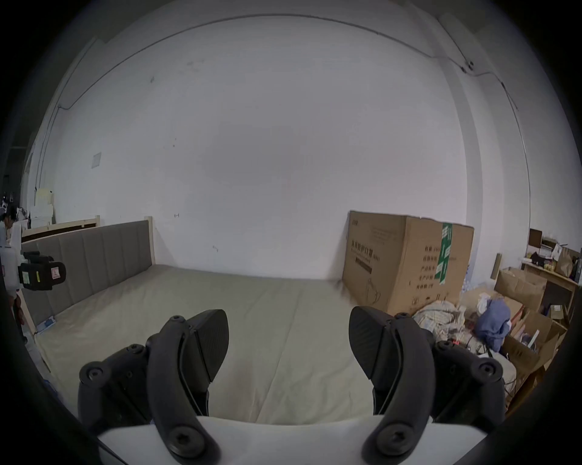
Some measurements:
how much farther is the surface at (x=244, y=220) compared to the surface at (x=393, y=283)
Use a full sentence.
With the surface at (x=393, y=283) set to zero depth, the surface at (x=244, y=220) sits at 547 millimetres.

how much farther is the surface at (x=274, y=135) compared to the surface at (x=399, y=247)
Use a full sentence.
With the surface at (x=399, y=247) set to zero depth, the surface at (x=274, y=135) sits at 483 millimetres.

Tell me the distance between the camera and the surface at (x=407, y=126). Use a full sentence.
From the viewpoint of this photo, the surface at (x=407, y=126) is 1046 millimetres away.

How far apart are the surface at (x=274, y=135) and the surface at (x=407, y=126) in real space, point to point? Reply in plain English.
Straight-line distance, the surface at (x=274, y=135) to the surface at (x=407, y=126): 1117 millimetres.

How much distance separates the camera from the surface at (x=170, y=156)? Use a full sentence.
The distance between the camera and the surface at (x=170, y=156) comes out to 1046 millimetres.

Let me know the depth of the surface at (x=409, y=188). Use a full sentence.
Judging by eye, the surface at (x=409, y=188) is 1126 millimetres from the camera.

